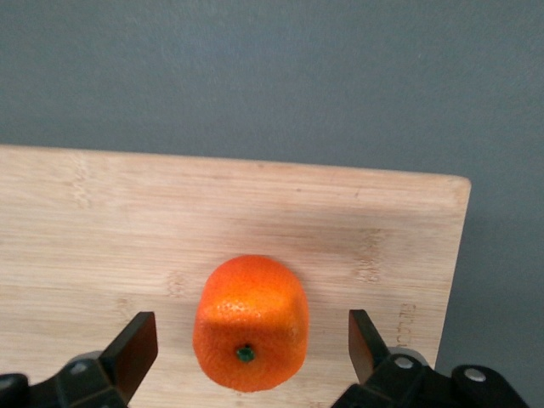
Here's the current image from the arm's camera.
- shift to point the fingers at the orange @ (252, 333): Left: 0.1 centimeters, down: 0.1 centimeters.
